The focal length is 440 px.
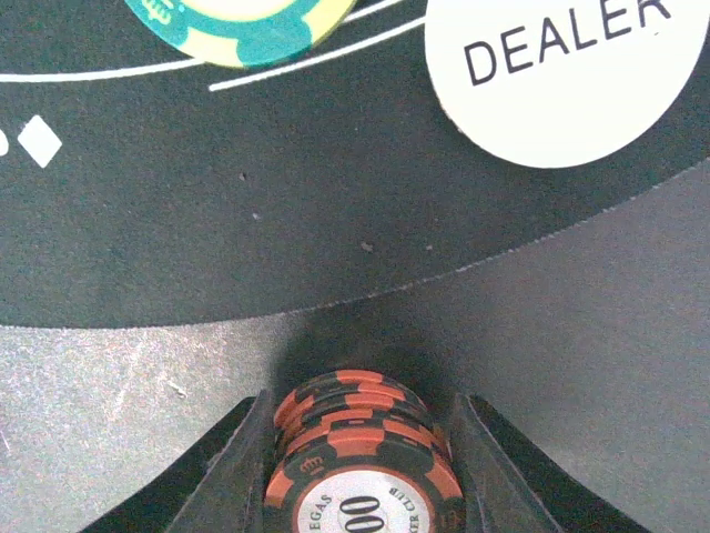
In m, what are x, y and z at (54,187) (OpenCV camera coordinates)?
(-0.059, -0.016, 0.086)

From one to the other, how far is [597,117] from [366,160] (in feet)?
0.137

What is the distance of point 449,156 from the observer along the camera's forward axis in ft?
0.272

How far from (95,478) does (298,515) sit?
0.062 metres

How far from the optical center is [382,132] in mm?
82

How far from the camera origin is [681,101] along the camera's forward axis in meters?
0.079

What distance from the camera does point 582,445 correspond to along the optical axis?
0.340ft

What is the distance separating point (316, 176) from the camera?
0.277 feet

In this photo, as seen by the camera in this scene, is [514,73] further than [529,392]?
No

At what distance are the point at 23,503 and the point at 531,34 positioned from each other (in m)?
0.158

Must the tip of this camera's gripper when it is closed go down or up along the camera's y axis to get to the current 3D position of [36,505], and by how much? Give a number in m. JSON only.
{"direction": "down", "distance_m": 0.028}

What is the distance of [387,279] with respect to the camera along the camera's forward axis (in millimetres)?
91

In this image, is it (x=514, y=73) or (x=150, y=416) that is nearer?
(x=514, y=73)

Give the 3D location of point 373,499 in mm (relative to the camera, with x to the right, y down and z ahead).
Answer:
(4, 43, 80)

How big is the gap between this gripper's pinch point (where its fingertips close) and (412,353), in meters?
0.018

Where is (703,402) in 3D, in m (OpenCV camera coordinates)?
(0.082, 0.031, 0.100)

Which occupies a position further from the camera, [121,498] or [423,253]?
[121,498]

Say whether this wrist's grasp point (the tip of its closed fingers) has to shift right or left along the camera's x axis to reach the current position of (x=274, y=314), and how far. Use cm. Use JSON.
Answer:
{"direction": "left", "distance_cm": 1.9}

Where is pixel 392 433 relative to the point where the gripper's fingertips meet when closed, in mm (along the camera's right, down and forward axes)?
(5, -3, -17)

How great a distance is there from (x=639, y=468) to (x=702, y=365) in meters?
0.029

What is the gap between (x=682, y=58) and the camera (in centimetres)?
7.4

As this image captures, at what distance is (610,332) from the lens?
0.095 meters

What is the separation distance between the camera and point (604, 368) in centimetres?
9.8

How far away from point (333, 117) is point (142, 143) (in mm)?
37

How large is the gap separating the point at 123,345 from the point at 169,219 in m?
0.033
